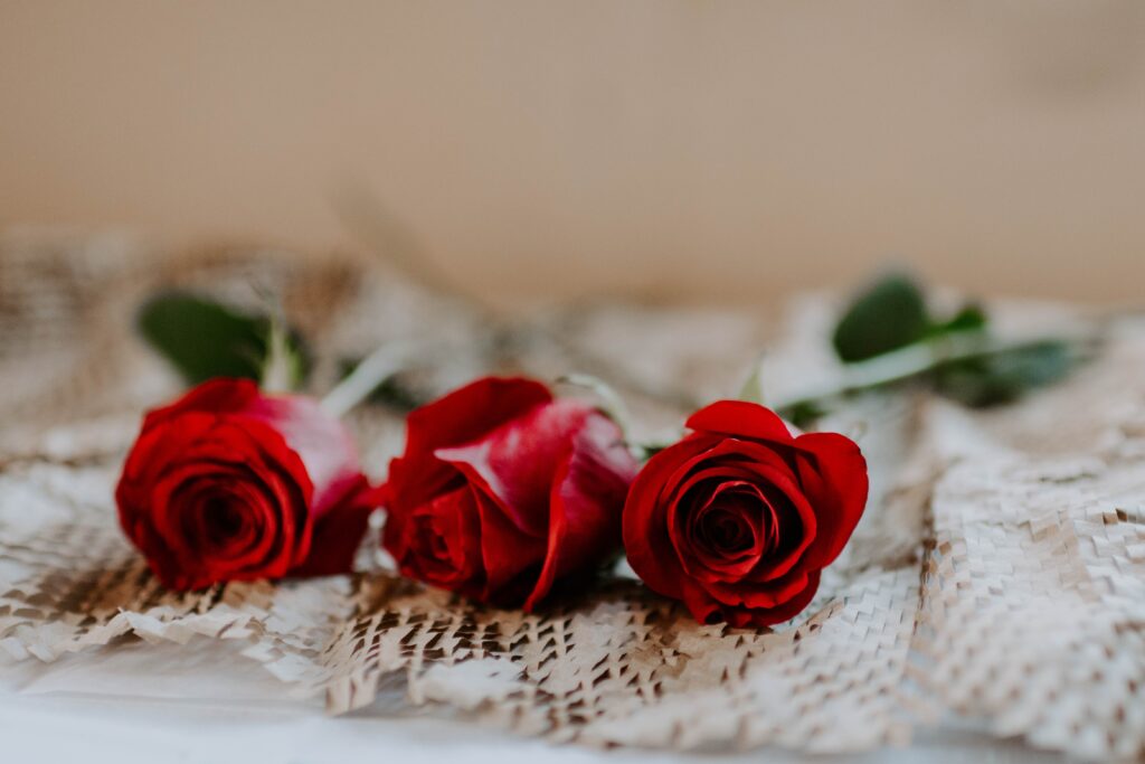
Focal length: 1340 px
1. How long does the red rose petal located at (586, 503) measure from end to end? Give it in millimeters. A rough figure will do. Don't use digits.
forty-four millimetres
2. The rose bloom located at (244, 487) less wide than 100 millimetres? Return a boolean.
true
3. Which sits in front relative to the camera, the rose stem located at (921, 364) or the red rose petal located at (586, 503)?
the red rose petal
